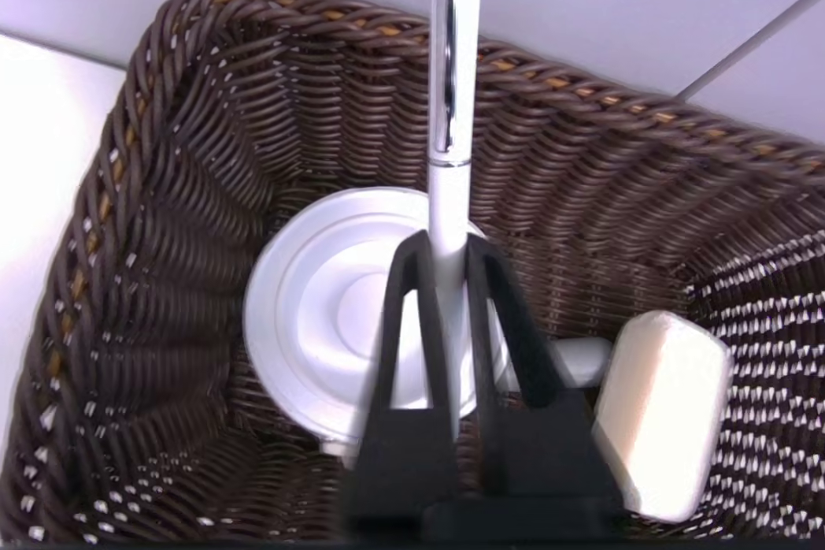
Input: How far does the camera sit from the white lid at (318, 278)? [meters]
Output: About 0.222 meters from the camera.
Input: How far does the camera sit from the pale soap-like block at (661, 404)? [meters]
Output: About 0.219 meters from the camera.
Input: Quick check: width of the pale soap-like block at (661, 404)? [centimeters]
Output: It measures about 5.5 centimeters.
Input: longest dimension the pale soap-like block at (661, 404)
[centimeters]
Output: 8.5 centimeters or so.
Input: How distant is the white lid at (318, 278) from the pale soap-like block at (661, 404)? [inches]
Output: Roughly 6.2 inches.
